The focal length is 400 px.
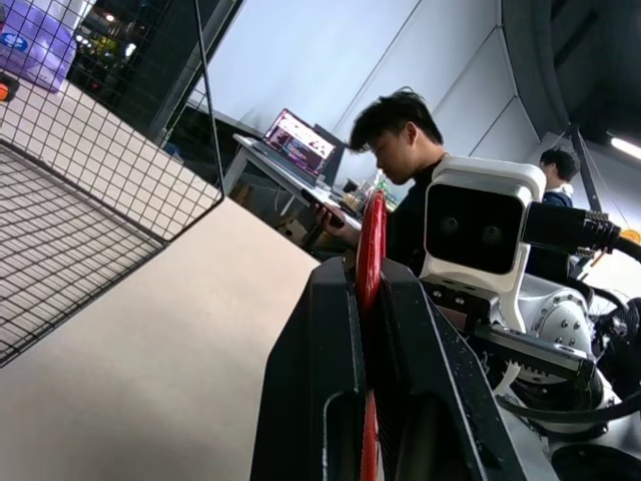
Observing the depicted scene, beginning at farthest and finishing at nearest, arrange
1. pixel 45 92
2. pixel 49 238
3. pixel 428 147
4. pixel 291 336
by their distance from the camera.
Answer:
1. pixel 428 147
2. pixel 45 92
3. pixel 49 238
4. pixel 291 336

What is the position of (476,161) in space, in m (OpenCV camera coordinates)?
(0.064, -0.033, 0.162)

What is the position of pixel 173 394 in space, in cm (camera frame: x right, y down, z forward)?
(-8.6, 8.9, 22.8)

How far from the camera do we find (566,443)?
0.893 feet

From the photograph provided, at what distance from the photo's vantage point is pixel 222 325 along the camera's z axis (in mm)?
315

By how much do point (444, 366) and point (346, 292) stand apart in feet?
0.068

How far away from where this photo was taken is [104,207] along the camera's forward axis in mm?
367

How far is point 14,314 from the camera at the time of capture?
0.683ft

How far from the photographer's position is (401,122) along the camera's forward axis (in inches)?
41.77

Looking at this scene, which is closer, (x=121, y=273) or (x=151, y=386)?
(x=151, y=386)

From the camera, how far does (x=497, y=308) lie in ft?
0.562

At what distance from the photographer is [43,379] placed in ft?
0.618

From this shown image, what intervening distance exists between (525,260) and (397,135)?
3.142 feet

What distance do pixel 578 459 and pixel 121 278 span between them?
347 millimetres

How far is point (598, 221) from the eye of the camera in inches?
5.64

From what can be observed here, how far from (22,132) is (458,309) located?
449 mm

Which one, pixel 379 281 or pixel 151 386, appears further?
pixel 151 386

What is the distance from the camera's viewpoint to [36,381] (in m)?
0.185

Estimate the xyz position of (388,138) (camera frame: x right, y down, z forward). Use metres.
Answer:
(0.180, -0.280, 1.075)

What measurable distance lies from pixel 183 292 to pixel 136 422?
0.135 meters

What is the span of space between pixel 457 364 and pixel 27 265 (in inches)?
10.68

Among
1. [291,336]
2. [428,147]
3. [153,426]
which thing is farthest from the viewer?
[428,147]

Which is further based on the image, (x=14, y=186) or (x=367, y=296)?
(x=14, y=186)
